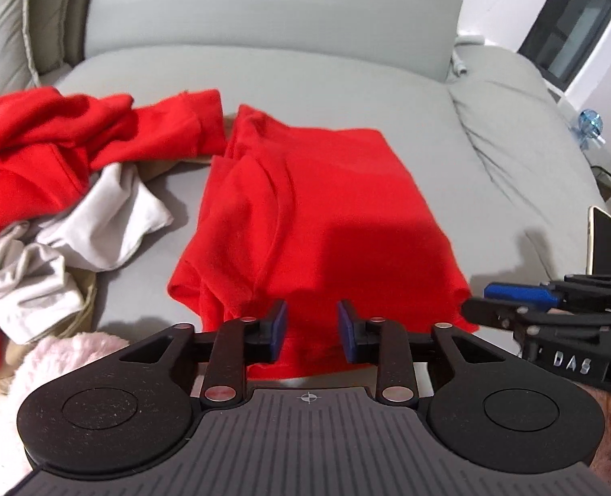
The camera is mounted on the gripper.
Measure the red shirt @ (326, 210) to the white garment @ (104, 218), straight line. Measure in millimeters. Format: JSON
Answer: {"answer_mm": 178}
please estimate depth for the grey sofa seat @ (346, 85)
Measure in millimeters. Format: JSON
Answer: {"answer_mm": 443}
Not the pixel distance, the real one: how far is the surface at (428, 275) from the grey sofa seat @ (346, 85) (millimeters)? Format: JSON
Answer: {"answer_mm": 360}
Depth of the white garment @ (104, 218) from the viewer (millimeters)? Format: JSON
Answer: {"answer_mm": 175}
The red shirt @ (326, 210) is how far from the camera (millimeters)? Format: JSON
Answer: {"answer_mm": 256}
Camera distance of the surface at (397, 313) (millimeters)? Format: JSON
Answer: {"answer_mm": 216}
